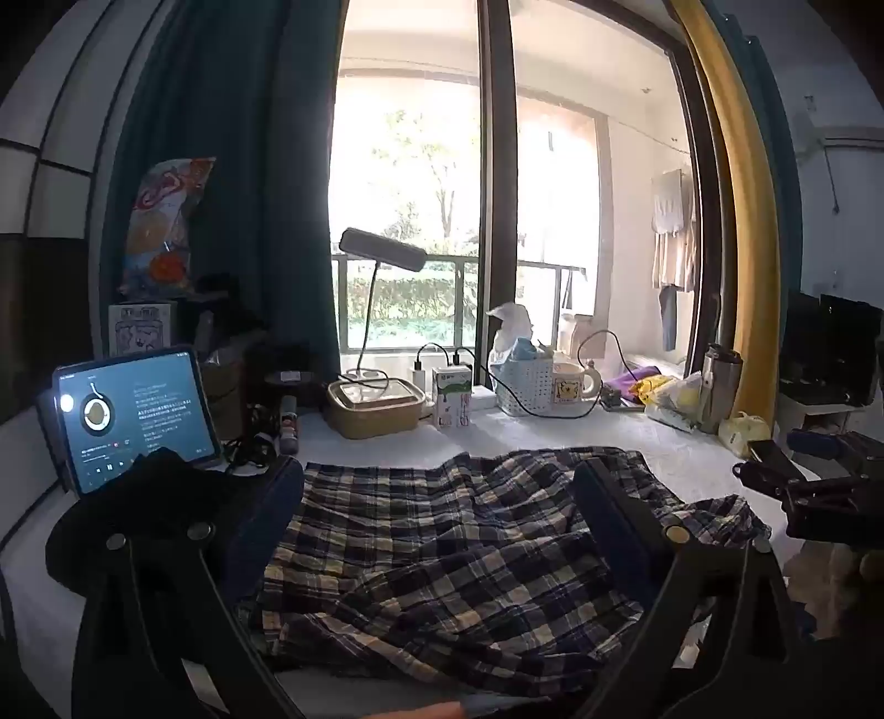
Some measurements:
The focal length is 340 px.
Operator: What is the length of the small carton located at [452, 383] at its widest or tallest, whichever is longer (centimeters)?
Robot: Roughly 10.6 centimetres.
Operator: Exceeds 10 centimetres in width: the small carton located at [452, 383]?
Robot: No.
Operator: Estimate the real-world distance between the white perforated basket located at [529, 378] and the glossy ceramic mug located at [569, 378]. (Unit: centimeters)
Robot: Roughly 9.9 centimetres.
